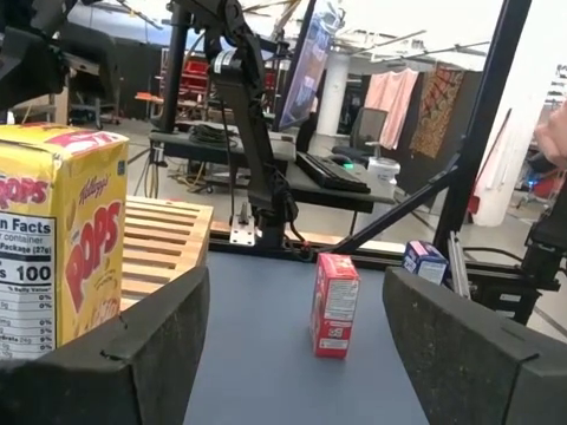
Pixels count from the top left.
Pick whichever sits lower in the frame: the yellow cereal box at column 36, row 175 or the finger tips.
the finger tips
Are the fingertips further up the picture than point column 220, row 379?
yes
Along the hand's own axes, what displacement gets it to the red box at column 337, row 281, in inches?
right 3.1 inches, down 7.0 inches and forward 12.3 inches
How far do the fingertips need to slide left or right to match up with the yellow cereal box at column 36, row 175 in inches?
left 3.3 inches
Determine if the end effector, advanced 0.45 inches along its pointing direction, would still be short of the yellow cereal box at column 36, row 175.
yes
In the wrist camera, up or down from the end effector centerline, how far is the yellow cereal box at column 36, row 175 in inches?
up 1.0 inches
